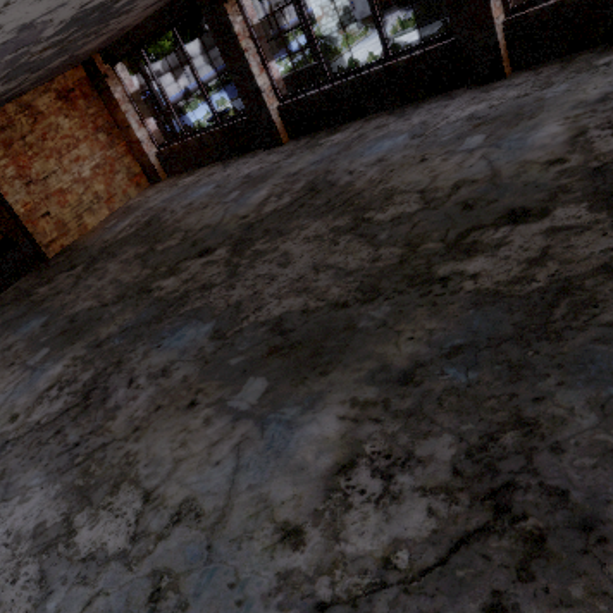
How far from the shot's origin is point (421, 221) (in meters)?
5.90

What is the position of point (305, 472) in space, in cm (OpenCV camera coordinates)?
(-1, 108, 343)

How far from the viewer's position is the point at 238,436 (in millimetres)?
4035

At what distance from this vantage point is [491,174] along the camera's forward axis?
20.1ft

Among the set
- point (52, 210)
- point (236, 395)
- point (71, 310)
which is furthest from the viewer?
point (52, 210)

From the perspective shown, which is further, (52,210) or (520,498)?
(52,210)

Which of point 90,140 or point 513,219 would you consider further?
point 90,140

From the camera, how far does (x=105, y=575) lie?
130 inches

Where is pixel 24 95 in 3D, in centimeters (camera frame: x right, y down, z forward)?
(-652, -477, 1277)

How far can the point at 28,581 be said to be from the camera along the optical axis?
3556 millimetres

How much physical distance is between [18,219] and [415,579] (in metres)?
12.9

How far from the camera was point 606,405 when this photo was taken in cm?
301

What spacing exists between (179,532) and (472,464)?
1.87 m

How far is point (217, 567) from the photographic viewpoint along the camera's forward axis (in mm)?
3035

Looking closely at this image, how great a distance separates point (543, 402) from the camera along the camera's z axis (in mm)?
3196

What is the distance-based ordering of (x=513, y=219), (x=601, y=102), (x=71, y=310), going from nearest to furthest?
1. (x=513, y=219)
2. (x=601, y=102)
3. (x=71, y=310)

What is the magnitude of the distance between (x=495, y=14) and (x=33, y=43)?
6125mm

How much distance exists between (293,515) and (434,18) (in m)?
24.7

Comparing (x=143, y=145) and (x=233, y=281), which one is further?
(x=143, y=145)

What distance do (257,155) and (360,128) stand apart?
2.77 metres

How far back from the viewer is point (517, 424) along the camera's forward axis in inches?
123

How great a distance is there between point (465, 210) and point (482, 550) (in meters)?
3.78

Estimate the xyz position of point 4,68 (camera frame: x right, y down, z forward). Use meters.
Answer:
(-3.92, -3.02, 7.17)
